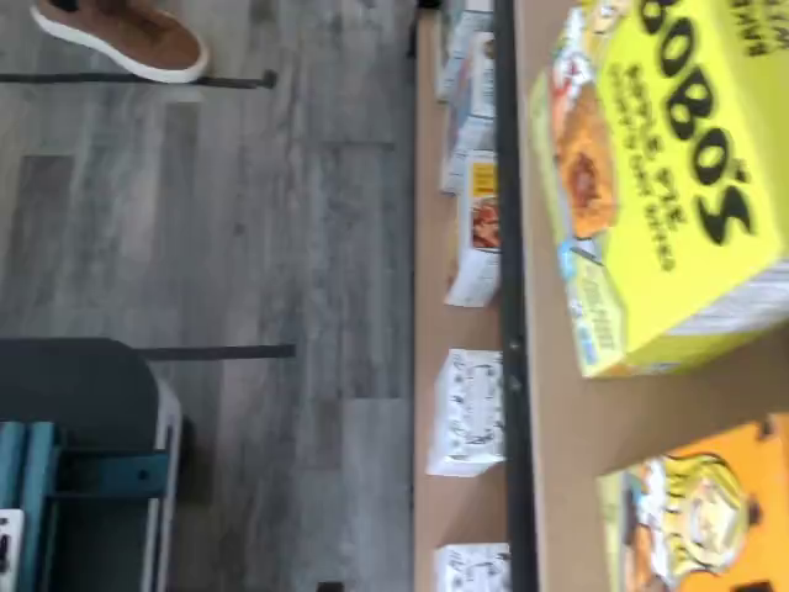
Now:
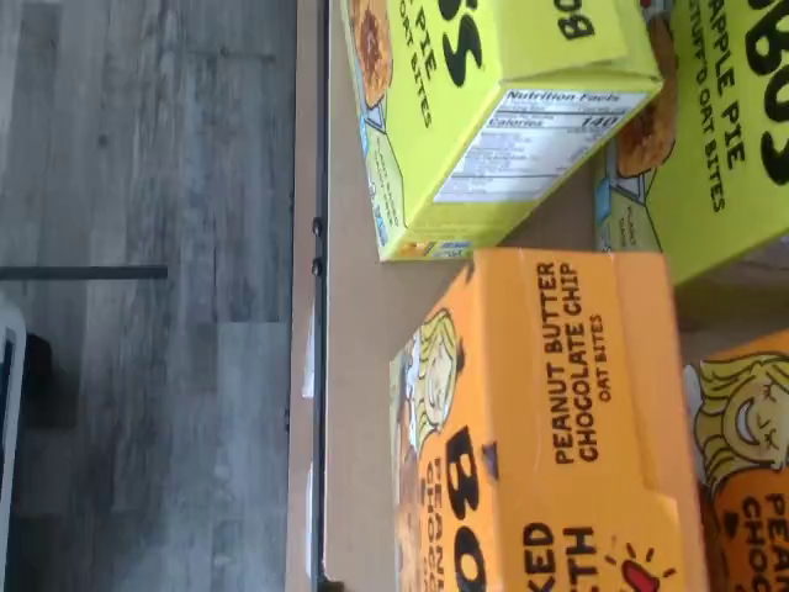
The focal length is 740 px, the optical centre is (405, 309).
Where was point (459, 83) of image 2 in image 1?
[717, 241]
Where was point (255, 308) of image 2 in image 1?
[377, 385]
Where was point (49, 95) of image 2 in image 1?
[190, 188]
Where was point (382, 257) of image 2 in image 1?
[586, 374]
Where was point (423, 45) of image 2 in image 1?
[665, 199]
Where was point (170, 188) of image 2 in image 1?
[298, 271]
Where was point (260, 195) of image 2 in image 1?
[381, 276]
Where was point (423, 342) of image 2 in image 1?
[671, 476]
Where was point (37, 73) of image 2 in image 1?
[179, 167]
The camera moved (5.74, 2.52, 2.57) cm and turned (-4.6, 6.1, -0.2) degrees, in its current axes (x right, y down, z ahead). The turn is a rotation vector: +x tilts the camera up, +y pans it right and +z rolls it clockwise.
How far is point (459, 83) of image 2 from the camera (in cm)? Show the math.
Match in image 1: (717, 241)
Lens distortion: small
Without the rotation = (717, 241) rotated by (4.6, -6.1, 0.2) degrees = (631, 185)
Shift in x = 631 - 459 = 172 px
Pixels from centre = 631 - 405 = 226 px
Depth = (focal length * move right - pixels from centre * move ahead) / shift = (740 * 5.74 - 226 * 2.57) / 172 = (4247.6 - 580.82) / 172 = 3666.78 / 172 = 21.3 cm
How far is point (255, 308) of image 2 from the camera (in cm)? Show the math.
Match in image 1: (377, 385)
Lens distortion: small
Without the rotation = (377, 385) rotated by (4.6, -6.1, 0.2) degrees = (298, 325)
Shift in x = 298 - 255 = 43 px
Pixels from centre = 298 - 405 = -107 px
Depth = (focal length * move right - pixels from centre * move ahead) / shift = (740 * 5.74 - (-107) * 2.57) / 43 = (4247.6 - (-274.99)) / 43 = 4522.59 / 43 = 105.2 cm
